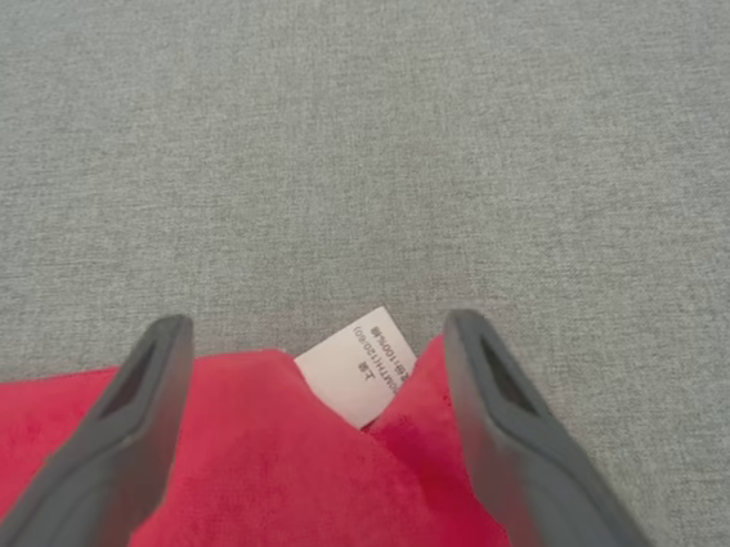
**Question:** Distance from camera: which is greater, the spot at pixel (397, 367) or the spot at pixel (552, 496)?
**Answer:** the spot at pixel (397, 367)

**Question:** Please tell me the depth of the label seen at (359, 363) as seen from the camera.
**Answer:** 18.3 cm

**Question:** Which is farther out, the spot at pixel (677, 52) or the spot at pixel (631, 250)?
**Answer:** the spot at pixel (677, 52)

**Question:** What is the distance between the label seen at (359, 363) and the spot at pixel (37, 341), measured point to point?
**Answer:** 10.1 cm

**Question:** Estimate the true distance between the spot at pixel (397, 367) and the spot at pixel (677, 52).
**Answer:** 15.5 cm

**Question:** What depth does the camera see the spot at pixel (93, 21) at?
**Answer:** 26.1 cm

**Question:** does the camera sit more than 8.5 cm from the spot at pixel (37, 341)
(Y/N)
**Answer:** Y

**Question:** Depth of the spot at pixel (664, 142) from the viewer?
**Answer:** 21.4 cm

